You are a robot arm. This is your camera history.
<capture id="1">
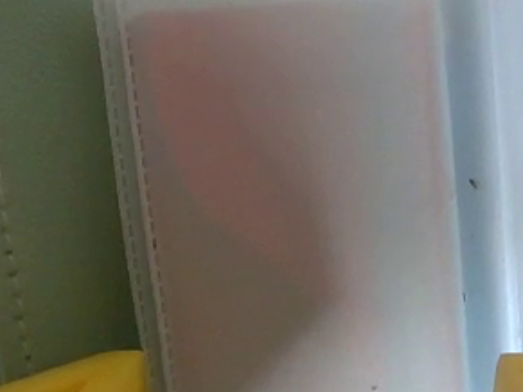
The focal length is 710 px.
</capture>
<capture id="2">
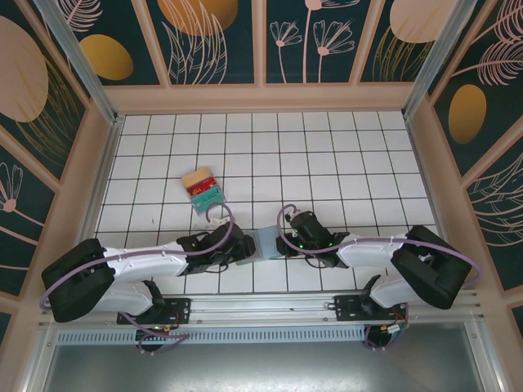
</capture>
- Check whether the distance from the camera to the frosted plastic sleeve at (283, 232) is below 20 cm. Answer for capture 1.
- Yes
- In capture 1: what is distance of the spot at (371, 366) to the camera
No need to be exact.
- 12 cm
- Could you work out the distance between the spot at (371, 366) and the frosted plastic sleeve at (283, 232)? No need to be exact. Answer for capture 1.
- 3 cm
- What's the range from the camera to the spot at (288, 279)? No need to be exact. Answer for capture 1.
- 11 cm
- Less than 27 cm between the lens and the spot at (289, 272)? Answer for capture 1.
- Yes
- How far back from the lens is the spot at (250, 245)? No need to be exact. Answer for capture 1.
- 11 cm
